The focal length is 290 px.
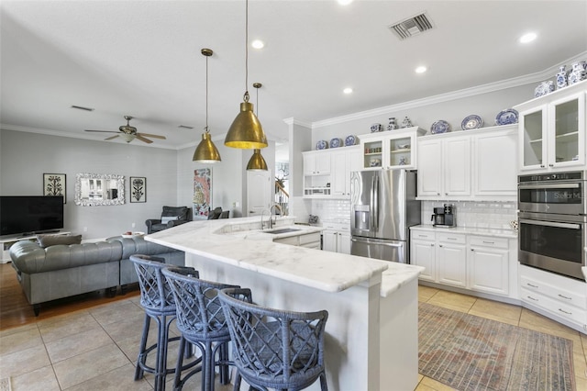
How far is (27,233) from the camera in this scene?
6.20 meters

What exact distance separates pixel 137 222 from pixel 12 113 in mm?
3789

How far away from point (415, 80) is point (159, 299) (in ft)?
12.6

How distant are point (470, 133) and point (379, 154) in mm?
1333

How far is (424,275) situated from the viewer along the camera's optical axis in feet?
13.9

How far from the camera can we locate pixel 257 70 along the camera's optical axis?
3498 millimetres

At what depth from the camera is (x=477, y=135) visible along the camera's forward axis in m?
3.92

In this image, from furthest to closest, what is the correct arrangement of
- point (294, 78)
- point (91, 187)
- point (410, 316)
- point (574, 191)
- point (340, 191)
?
1. point (91, 187)
2. point (340, 191)
3. point (294, 78)
4. point (574, 191)
5. point (410, 316)

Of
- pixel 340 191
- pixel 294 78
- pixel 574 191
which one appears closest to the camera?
pixel 574 191

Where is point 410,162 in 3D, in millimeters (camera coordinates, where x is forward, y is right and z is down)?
(4523, 1826, -508)

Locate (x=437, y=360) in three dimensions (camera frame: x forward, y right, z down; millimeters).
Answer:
(2449, 1214, 1392)

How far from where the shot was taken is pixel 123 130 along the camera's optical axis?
214 inches

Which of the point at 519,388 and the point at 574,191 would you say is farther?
the point at 574,191

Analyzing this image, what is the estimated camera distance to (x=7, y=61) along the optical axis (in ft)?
10.7

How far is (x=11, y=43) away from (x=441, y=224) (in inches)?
219

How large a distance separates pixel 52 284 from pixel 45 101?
9.96 feet

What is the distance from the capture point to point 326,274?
1.30 metres

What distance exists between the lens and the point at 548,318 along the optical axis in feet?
10.4

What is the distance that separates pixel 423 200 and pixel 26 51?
5.37 m

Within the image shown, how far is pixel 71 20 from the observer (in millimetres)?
2500

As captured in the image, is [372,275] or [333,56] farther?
[333,56]

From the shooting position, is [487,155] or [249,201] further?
[249,201]

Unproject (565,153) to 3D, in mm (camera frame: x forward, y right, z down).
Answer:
(2980, 2798, -429)
